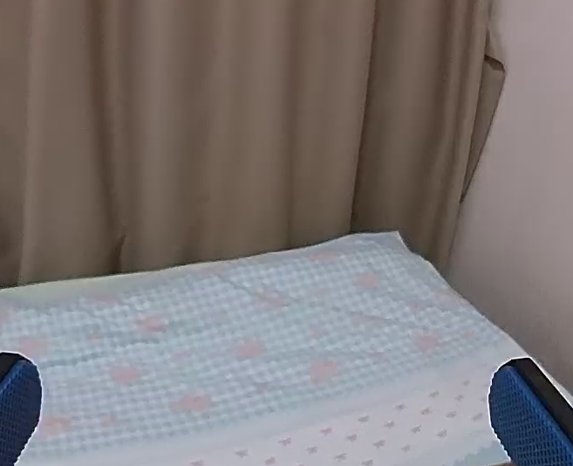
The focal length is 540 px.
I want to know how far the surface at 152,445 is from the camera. 69.4 cm.
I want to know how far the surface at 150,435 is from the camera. 70.8 cm.
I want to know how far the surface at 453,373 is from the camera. 86.8 cm.
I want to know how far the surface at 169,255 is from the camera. 104.3 cm.
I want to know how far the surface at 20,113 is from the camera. 82.5 cm.
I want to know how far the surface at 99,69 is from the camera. 84.4 cm.
